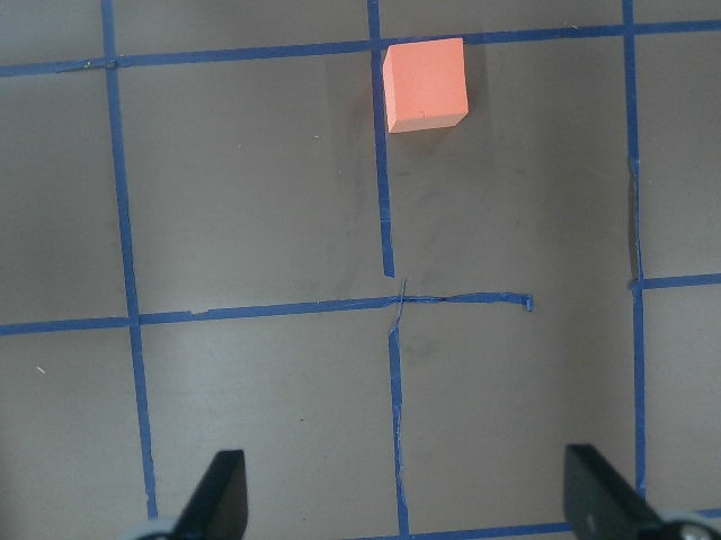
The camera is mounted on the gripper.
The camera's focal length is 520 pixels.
Input: Left or right of the claw is the orange block?
Output: right
Input: Moving forward 600 mm along where it's aimed, does the hand stay short of the orange block? Return a boolean.
Output: false
